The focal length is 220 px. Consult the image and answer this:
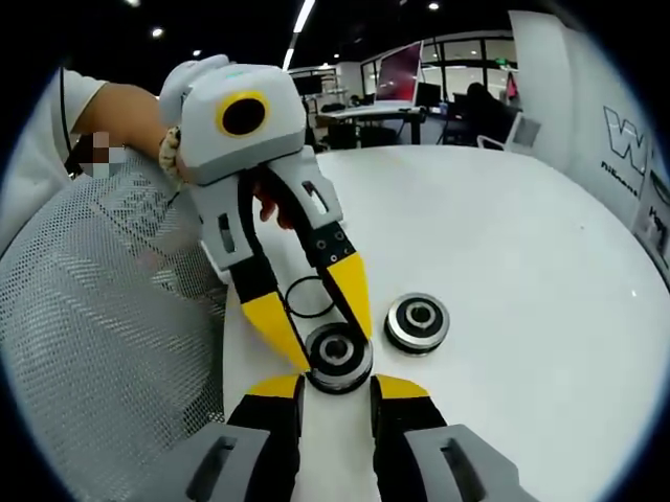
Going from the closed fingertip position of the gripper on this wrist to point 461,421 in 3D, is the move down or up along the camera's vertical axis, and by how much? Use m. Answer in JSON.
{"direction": "down", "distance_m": 0.031}

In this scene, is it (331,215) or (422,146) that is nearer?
(331,215)

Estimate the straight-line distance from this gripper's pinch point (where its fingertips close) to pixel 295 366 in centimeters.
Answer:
3.3

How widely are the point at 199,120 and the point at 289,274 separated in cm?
14.9

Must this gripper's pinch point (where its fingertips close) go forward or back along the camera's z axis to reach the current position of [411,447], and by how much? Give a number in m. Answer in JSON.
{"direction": "back", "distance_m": 0.084}

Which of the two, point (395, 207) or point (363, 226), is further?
point (395, 207)

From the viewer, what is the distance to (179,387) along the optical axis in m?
0.111

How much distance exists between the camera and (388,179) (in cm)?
34.6

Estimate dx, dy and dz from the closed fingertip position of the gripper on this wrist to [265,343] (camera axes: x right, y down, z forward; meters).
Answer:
(-0.057, -0.005, 0.023)

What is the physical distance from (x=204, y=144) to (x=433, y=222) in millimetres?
238

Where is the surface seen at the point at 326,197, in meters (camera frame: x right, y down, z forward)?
(-0.007, -0.042, 0.130)

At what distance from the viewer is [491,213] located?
0.250 metres

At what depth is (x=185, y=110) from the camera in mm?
69

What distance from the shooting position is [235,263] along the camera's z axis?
110mm

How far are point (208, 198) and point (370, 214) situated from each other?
0.190 meters

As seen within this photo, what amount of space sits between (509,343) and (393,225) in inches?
6.76

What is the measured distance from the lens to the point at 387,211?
0.265m

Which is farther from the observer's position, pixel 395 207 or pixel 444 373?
pixel 395 207

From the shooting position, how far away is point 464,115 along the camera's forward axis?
52.26 inches

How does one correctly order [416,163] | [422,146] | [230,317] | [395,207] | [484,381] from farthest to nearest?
[422,146]
[416,163]
[395,207]
[230,317]
[484,381]

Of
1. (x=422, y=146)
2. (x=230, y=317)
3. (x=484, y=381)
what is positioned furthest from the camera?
(x=422, y=146)

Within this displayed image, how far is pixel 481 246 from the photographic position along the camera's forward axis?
20.2cm

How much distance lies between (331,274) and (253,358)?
0.086m

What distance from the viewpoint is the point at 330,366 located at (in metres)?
0.116

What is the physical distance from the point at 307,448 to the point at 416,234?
216 millimetres

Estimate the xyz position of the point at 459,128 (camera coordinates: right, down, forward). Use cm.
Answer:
(103.1, -117.4, 139.9)

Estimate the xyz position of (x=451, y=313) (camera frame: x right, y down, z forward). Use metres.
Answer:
(0.087, 0.036, 0.150)
